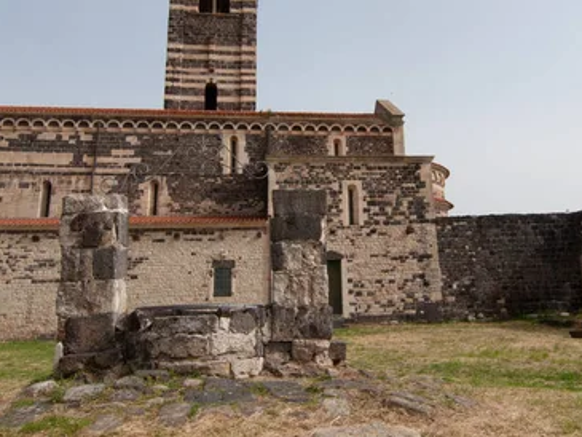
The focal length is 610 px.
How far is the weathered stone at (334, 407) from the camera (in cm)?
599.2
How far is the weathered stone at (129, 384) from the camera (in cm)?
699.2
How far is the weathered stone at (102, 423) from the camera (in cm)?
560.9
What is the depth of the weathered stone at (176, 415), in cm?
585.5
